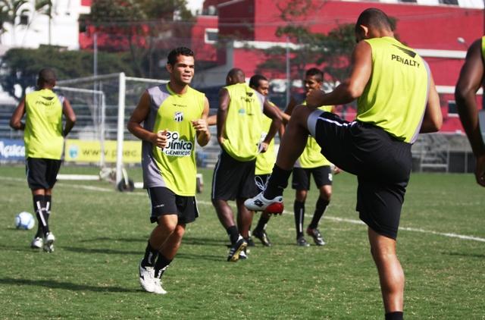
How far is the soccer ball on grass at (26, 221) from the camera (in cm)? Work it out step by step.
Edges: (15, 220), (35, 220)
Actual size ≈ 28.9 cm
Size in pixels = 35 - 15 = 20 px
Focal length ≈ 960 px
Distance from the camera = focal length · actual size / size in pixels = 960 · 28.9 / 20 = 1387.2 cm
